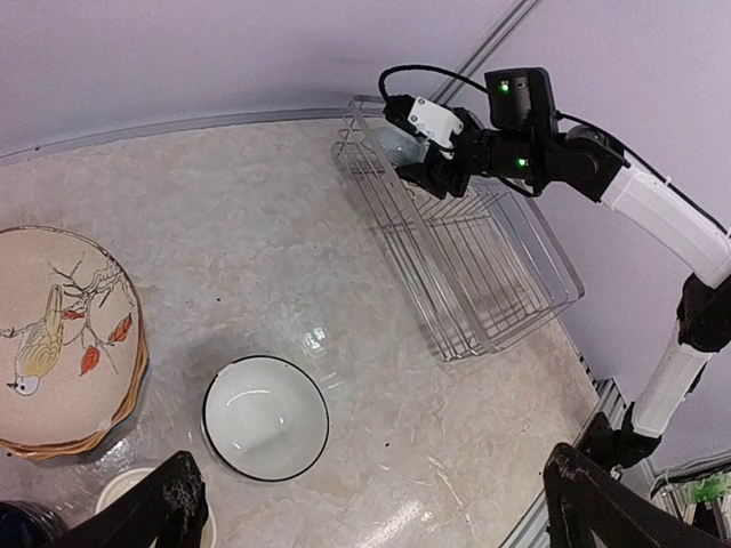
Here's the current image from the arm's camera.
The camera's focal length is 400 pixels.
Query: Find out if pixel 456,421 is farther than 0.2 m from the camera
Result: Yes
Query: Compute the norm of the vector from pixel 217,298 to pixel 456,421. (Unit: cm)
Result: I'd say 33.6 cm.
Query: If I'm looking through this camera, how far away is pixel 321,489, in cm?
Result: Pixel 321,489 sits about 37.4 cm away.
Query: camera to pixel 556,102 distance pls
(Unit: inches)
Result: 26.9 in from the camera.
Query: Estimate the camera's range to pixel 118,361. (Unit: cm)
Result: Roughly 29.0 cm from the viewpoint.
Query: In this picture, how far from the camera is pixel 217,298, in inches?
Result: Estimated at 16.5 in.
